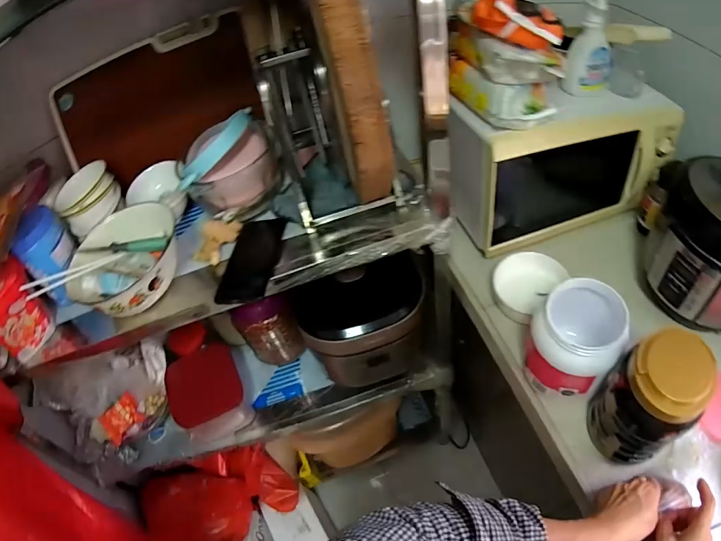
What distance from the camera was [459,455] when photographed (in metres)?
1.26

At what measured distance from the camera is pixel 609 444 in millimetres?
470

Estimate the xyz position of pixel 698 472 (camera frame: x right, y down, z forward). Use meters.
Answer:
(0.458, 0.286, 0.396)

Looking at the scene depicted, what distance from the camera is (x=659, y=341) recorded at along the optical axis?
1.328ft

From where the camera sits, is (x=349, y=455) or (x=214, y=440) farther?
(x=349, y=455)

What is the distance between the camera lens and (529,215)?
0.95 m

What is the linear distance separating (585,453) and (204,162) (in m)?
0.69

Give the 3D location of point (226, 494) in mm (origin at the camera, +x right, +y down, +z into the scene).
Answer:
(-352, 559, 929)

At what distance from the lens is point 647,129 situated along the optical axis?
60.3 centimetres

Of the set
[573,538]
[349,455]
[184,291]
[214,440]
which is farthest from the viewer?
[349,455]

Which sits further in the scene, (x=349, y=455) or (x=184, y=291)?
(x=349, y=455)

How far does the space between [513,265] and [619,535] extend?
1.573 ft

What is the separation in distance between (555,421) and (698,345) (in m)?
0.25

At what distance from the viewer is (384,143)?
0.45 meters

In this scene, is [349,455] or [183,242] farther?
[349,455]

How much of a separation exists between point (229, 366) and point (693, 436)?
2.940 ft

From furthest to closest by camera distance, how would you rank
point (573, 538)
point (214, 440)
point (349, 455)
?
1. point (349, 455)
2. point (214, 440)
3. point (573, 538)

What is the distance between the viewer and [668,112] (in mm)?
596

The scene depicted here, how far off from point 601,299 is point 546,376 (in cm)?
14.9

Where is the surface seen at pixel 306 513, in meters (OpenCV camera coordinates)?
(-0.172, 0.689, 1.065)

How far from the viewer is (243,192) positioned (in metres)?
0.63

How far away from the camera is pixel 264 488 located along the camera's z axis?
3.166 ft

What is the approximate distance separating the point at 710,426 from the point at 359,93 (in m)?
0.69
